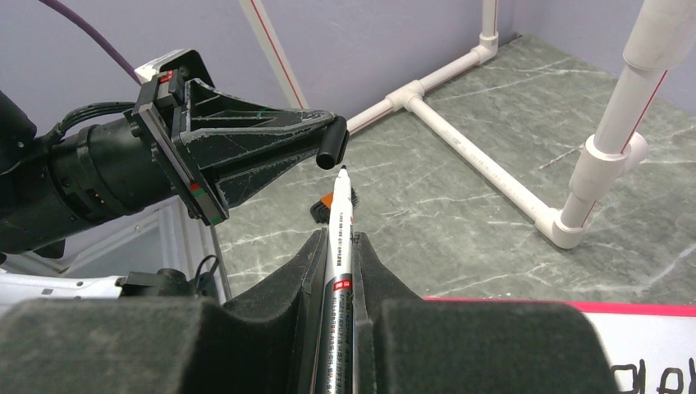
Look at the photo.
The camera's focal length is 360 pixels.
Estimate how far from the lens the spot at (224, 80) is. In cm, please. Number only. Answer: 54.6
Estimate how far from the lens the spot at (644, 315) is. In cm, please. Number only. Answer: 21.5
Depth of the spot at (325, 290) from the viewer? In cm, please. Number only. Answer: 11.2
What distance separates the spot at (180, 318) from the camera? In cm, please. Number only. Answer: 3.3
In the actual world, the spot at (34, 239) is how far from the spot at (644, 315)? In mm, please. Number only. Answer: 370
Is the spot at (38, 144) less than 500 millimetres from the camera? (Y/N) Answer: Y
